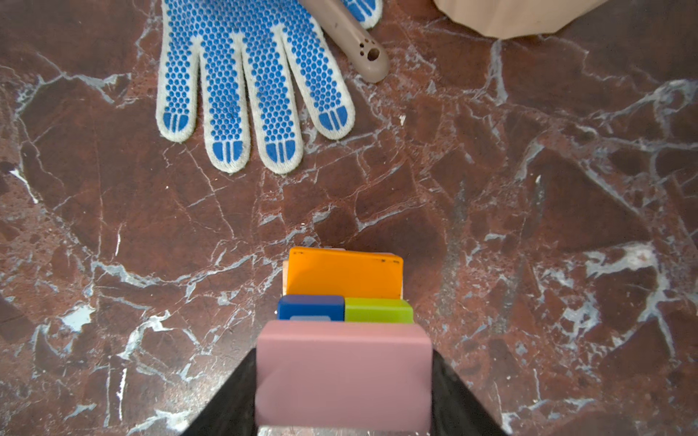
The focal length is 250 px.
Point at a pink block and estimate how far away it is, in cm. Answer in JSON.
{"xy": [343, 374], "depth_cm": 8.4}
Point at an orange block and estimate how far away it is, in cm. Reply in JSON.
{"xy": [325, 271], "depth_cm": 12.4}
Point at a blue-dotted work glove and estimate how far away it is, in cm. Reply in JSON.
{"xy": [241, 38], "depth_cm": 16.4}
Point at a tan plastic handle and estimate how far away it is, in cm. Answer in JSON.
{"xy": [364, 52], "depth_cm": 15.9}
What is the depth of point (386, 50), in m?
0.172
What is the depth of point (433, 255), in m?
0.170
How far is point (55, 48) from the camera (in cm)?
16.8
